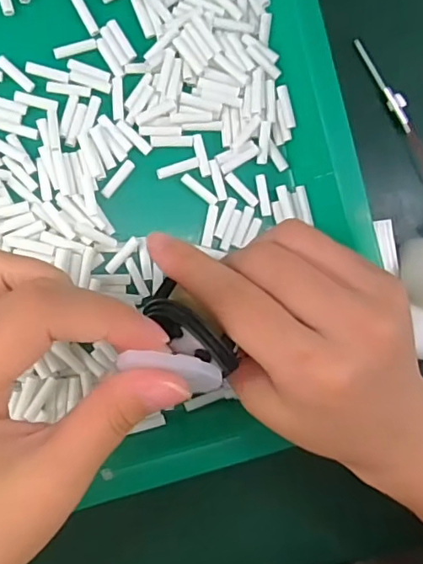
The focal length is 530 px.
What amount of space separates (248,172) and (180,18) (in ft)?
0.29

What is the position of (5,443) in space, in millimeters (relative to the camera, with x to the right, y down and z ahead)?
(-60, 47, 149)

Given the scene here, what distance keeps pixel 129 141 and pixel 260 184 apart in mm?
74

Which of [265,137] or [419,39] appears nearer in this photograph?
[265,137]

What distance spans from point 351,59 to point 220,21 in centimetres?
8.1

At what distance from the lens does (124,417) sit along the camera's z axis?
16.0cm

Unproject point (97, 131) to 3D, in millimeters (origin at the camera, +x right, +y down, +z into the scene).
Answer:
(-59, -78, 263)

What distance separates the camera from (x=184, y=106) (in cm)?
27.5

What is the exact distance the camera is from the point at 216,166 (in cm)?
28.1

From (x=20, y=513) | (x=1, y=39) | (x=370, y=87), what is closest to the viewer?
(x=20, y=513)

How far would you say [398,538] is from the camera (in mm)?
293

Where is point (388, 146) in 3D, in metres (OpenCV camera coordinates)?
(0.100, -0.078, 0.313)

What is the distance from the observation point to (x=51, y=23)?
0.26 metres

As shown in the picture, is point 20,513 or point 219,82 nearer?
point 20,513

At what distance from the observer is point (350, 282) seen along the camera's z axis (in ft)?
0.61

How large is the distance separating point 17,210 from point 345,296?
0.535ft

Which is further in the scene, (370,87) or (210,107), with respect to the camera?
(370,87)

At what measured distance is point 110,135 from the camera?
0.27 m

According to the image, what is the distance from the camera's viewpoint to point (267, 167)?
0.29 meters

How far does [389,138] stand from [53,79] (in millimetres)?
191

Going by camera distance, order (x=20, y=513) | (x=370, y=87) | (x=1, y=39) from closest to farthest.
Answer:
(x=20, y=513) → (x=1, y=39) → (x=370, y=87)

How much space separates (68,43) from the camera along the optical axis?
0.26 metres

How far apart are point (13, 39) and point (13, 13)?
0.046 ft
